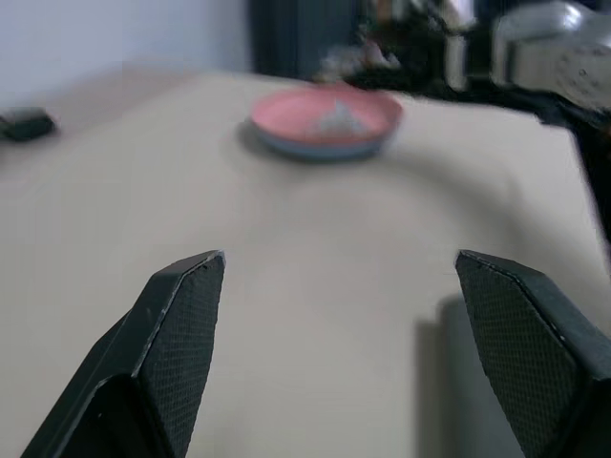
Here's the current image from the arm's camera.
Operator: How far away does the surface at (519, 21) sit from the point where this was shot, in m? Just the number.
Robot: 0.316
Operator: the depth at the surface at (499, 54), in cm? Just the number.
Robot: 32.8
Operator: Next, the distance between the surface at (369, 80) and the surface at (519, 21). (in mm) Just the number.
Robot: 144
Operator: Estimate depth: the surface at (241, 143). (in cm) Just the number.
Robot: 47.1
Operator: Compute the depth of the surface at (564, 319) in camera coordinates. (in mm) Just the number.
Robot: 65
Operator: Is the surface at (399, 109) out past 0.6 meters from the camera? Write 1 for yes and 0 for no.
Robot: 0
